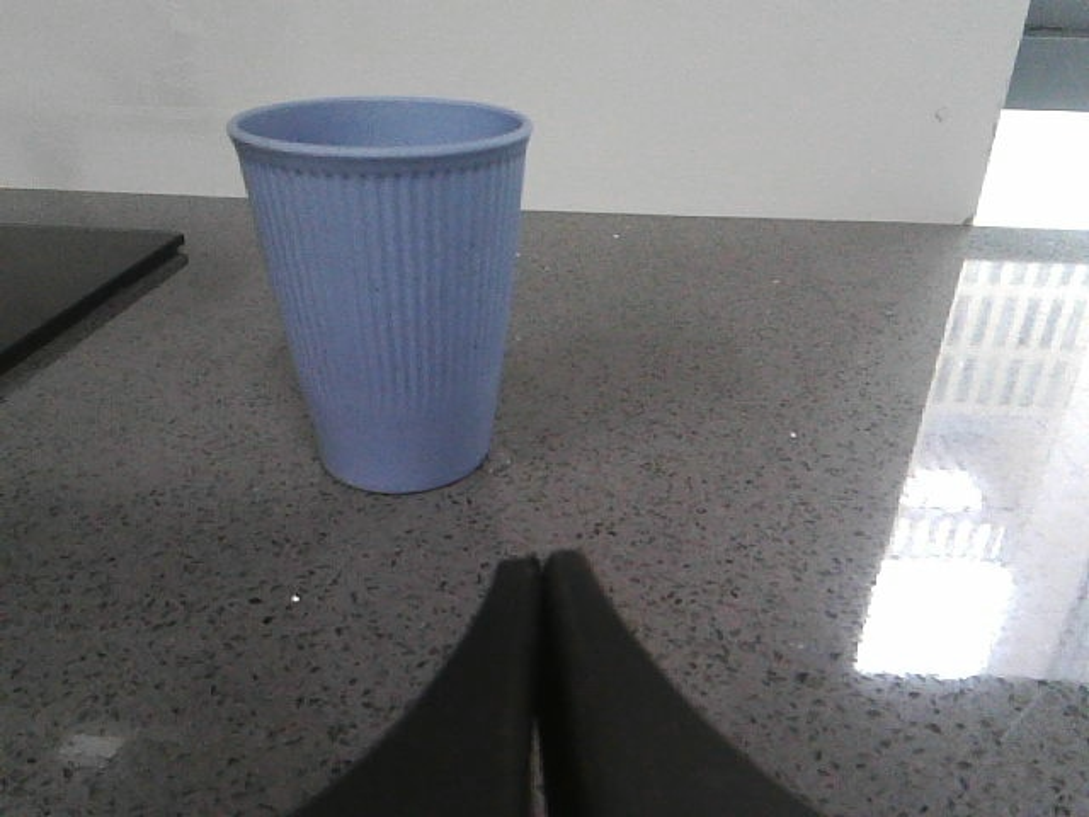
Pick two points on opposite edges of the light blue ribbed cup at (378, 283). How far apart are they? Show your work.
True span: about 12.8 cm
Endpoints: (378, 97), (378, 492)
Apparent span = 492 - 97 = 395 px
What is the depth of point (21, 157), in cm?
56.1
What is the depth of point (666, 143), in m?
0.527
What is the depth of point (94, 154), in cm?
55.7
